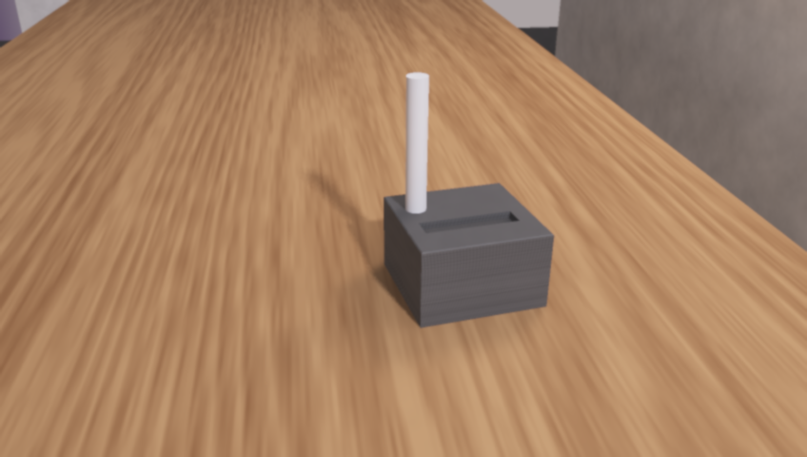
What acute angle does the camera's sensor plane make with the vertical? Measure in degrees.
27
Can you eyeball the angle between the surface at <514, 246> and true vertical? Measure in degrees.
1
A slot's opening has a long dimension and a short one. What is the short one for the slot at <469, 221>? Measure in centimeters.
1.1
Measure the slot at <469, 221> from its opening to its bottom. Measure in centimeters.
0.4
